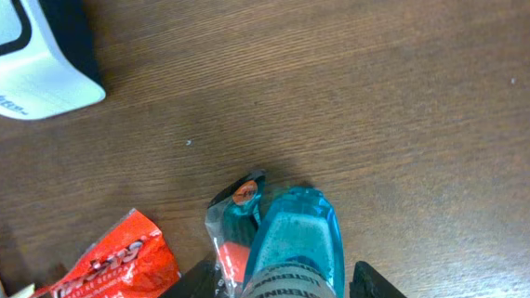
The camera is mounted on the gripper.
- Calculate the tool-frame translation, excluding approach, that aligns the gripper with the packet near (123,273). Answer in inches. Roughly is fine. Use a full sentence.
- In the gripper's own frame, pointing the fingers straight at the packet near (123,273) calls for a shift of 5 inches to the left and 4 inches down.
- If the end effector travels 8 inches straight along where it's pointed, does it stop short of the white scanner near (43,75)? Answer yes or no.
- No.
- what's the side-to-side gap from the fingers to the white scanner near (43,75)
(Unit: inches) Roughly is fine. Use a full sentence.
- Measured sideways from the fingers, the position of the white scanner near (43,75) is 7 inches to the left.
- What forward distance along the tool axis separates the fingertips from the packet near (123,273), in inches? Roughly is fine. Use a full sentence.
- Moving straight along its axis, the tool tip reaches the level of the packet near (123,273) after 4 inches.
